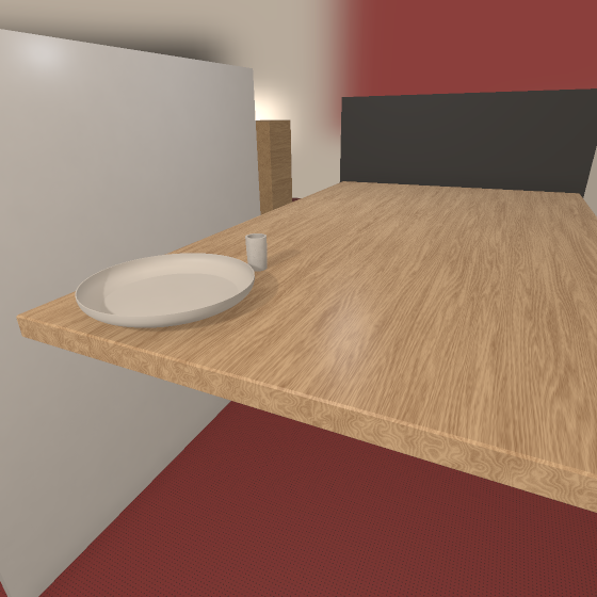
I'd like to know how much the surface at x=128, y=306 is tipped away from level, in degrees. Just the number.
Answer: 0
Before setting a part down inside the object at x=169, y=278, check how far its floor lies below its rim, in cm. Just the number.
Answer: 2
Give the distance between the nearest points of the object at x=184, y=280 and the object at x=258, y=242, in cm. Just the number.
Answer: 3
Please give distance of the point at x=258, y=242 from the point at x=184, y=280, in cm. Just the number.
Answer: 11
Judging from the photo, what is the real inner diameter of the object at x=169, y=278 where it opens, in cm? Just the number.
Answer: 20
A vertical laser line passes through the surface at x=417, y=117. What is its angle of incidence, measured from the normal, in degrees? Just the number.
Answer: 90
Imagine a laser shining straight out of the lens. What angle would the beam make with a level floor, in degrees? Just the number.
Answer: 24
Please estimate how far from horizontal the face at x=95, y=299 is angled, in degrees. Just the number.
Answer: 28
